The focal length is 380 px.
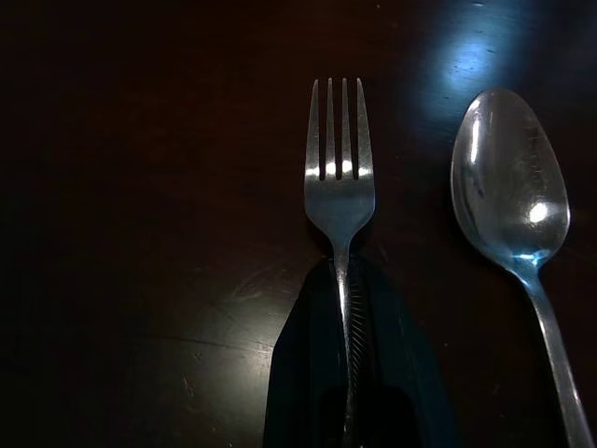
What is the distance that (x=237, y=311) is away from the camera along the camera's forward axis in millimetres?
110

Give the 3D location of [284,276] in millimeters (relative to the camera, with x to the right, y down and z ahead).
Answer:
(-4, 17, 115)

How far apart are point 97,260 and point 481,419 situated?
114mm

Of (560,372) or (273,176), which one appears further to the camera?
(273,176)

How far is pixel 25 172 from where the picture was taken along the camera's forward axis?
134 millimetres

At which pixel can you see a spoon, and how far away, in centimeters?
(510, 200), 11.1 centimeters

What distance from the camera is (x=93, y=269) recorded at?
0.12 metres

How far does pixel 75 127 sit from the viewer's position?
5.76 inches

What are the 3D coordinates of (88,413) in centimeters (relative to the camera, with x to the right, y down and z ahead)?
(-5.2, 4.8, 9.5)

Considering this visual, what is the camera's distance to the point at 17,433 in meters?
0.09

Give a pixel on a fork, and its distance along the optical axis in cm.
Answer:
(338, 177), 12.5 cm

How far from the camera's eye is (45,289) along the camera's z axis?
112mm

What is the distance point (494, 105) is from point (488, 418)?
0.313 feet

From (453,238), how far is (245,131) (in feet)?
0.28

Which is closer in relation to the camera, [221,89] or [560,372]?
[560,372]

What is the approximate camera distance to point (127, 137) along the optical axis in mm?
145

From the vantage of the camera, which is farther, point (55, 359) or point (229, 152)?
point (229, 152)

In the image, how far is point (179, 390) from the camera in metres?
0.10

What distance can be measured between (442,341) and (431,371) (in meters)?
0.04
